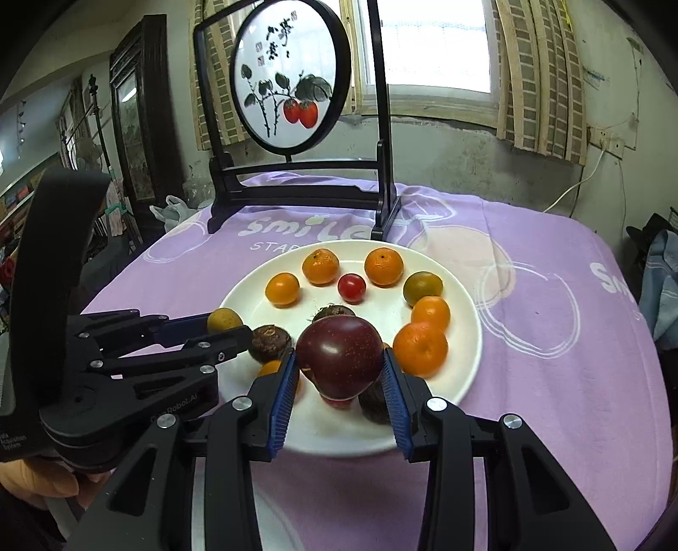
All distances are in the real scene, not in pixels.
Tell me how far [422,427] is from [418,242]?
1.067ft

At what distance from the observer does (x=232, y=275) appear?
0.348m

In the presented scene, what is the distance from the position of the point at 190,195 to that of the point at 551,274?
5.519 ft

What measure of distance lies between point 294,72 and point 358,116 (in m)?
0.684

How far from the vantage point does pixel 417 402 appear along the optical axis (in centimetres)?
8.2

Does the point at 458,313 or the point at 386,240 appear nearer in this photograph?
the point at 458,313

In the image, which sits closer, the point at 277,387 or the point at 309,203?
the point at 277,387

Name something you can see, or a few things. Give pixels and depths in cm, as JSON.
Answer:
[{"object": "plate", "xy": [466, 339], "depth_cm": 20.9}, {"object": "yellow-brown fruit", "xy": [223, 320], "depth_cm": 16.8}, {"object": "dark red plum", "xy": [339, 358], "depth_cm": 10.0}]

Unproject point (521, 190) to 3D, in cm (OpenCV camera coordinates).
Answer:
(69.9, -37.8, 77.8)

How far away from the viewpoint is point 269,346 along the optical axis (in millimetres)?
219

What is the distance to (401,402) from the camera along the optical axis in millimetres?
83

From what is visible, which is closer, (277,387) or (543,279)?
(277,387)

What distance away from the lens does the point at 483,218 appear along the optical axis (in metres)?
0.379

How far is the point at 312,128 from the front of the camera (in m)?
0.331

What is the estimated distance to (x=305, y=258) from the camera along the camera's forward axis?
312mm

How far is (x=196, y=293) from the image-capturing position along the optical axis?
329mm

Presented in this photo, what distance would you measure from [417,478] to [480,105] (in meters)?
1.047

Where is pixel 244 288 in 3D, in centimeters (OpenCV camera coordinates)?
(-11.0, 0.0, 28.6)
